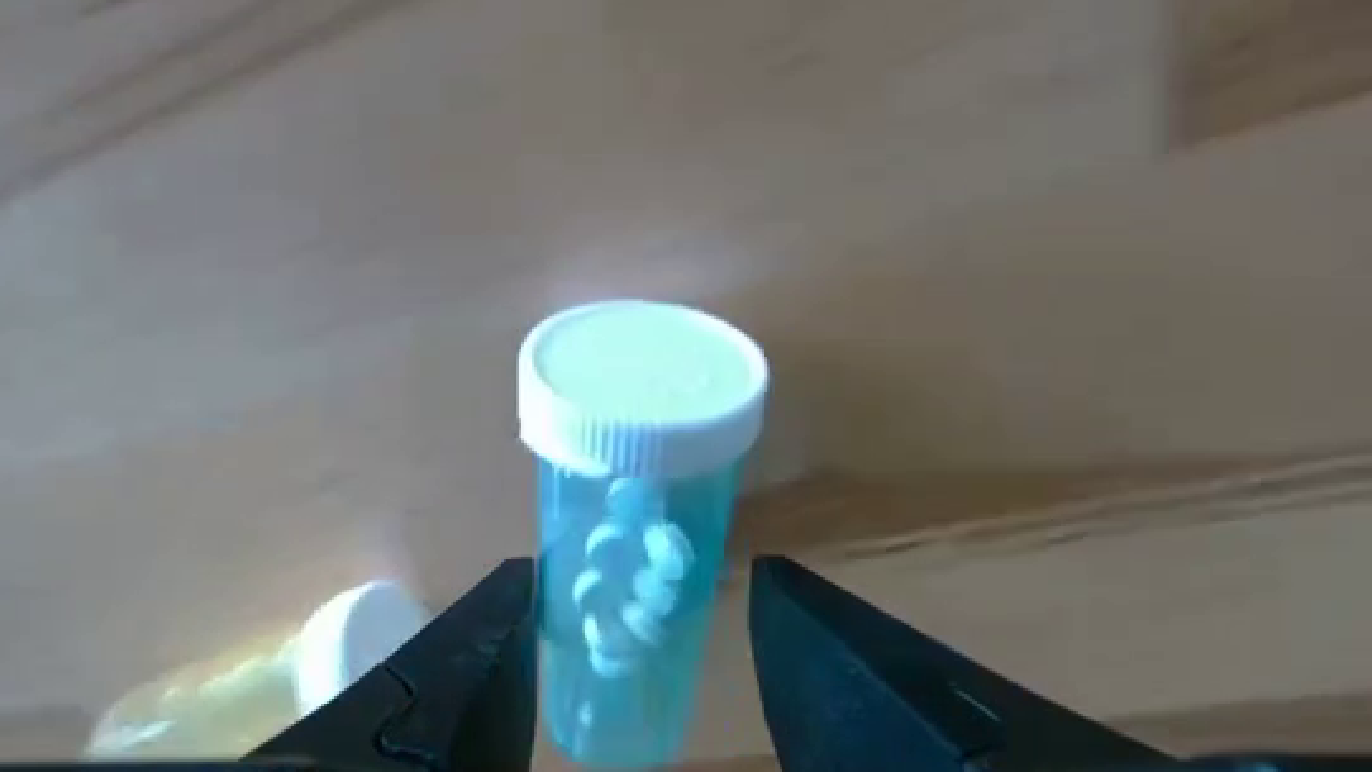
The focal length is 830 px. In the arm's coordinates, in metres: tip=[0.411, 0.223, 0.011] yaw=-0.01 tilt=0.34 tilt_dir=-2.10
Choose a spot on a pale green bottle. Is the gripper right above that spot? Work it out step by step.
Pale green bottle: at (626, 591)
Going straight down, the gripper lands at: (658, 590)
Gap right in the image ≈ -0.004 m
Gap up in the image ≈ 0.007 m
Image right, in the arm's axes = (cos(yaw), sin(yaw)) = (cos(-0.01), sin(-0.01)) = (1.000, -0.010)
Image up, in the arm's axes = (-sin(yaw), cos(yaw)) = (0.010, 1.000)
Move = gap right * image right + gap up * image up = -0.004 * (1.000, -0.010) + 0.007 * (0.010, 1.000) = (-0.004, 0.007) m
Target = tip + move = (0.411, 0.223) + (-0.004, 0.007) = (0.407, 0.230) m
Distance to move = sqrt((-0.004)^2 + 0.007^2) = 0.008 m
Lined up (within 0.02 m)? 0.008 < 0.02, so yes
